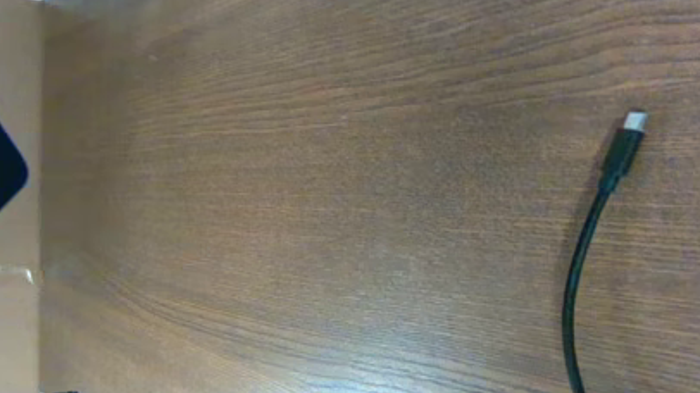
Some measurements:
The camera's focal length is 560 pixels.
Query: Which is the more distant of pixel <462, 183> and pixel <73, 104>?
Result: pixel <73, 104>
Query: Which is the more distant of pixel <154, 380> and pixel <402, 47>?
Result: pixel <154, 380>
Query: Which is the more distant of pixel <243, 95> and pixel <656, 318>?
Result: pixel <243, 95>
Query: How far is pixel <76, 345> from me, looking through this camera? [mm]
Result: 689 millimetres
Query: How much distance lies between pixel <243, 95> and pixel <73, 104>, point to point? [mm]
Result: 405 millimetres
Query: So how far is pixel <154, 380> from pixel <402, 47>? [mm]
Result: 401 millimetres
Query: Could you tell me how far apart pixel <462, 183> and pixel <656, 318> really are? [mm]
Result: 104 millimetres
